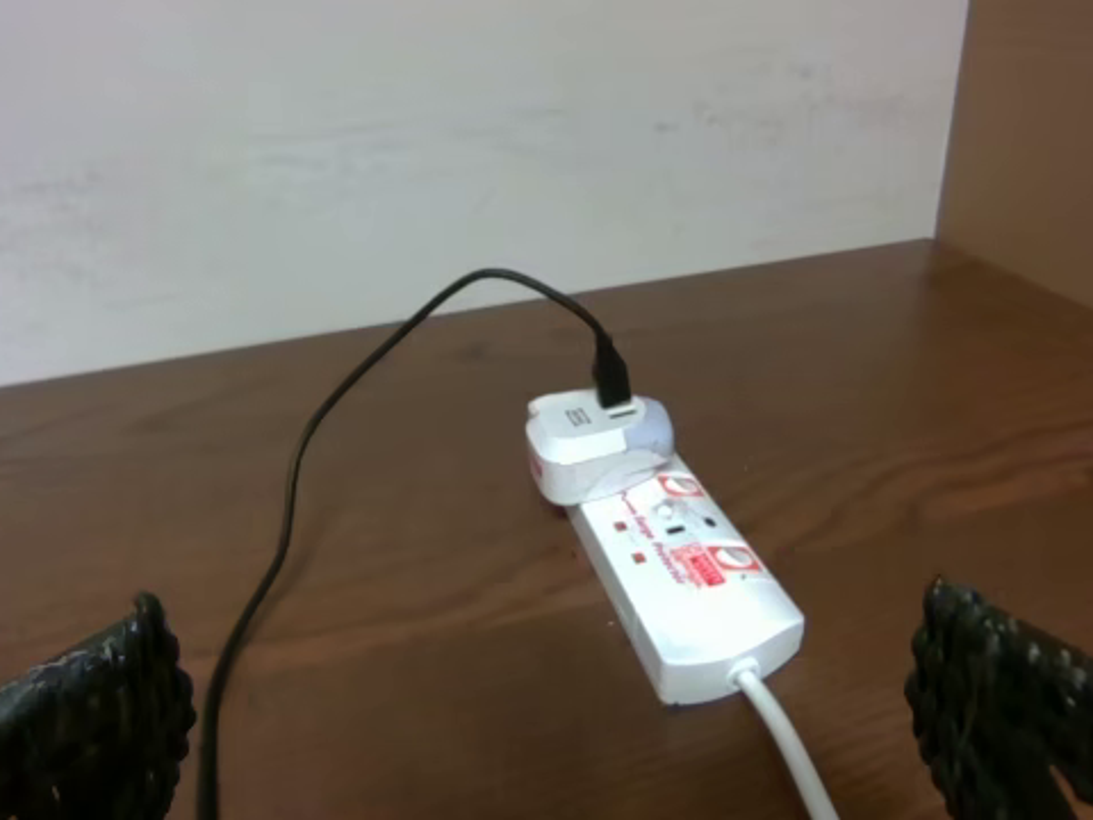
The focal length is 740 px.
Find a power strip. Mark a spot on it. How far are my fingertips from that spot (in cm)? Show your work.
Where the fingertips would meet: pixel (531, 677), depth ≈ 9.5 cm
Power strip: pixel (709, 613), depth ≈ 28.6 cm
Forward = object depth − fingertip depth = 28.6 − 9.5 = 19.1 cm
Right of the fingertips ≈ 6.9 cm
Down from the fingertips ≈ 4.6 cm
Straight-line distance = √(forward² + right² + down²) = √(19.1² + 6.9² + 4.6²) = 20.8 cm
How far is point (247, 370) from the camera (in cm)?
56.6
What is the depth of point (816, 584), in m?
0.33
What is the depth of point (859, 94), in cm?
63.2
